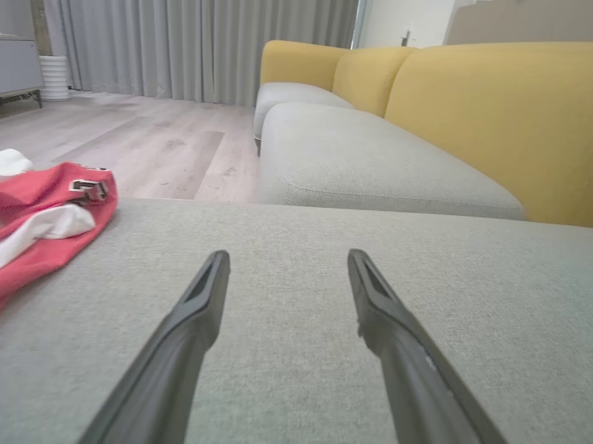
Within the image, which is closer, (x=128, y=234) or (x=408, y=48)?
(x=128, y=234)

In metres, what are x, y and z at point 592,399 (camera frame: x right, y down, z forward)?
(0.185, 0.111, 0.178)

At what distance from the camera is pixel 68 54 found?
118.97 inches

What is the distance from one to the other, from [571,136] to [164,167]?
1.494 m

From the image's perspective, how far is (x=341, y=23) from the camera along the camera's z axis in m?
3.238

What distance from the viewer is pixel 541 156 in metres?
0.681

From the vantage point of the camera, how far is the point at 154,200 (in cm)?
37.2

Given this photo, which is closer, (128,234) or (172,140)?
(128,234)

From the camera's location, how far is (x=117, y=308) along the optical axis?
7.80 inches

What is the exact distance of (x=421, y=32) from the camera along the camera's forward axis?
1.884 metres

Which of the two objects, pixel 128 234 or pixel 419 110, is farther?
pixel 419 110

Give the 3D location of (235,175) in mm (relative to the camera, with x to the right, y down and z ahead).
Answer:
(-302, -230, 1497)

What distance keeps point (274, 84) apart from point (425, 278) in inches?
93.56

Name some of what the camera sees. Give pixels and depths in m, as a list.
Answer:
- wooden floor (139,135): 1.934 m

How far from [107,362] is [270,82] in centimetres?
262.3

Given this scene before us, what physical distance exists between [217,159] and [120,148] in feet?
1.774

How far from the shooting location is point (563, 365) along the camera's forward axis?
0.198m

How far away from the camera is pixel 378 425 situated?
0.499ft
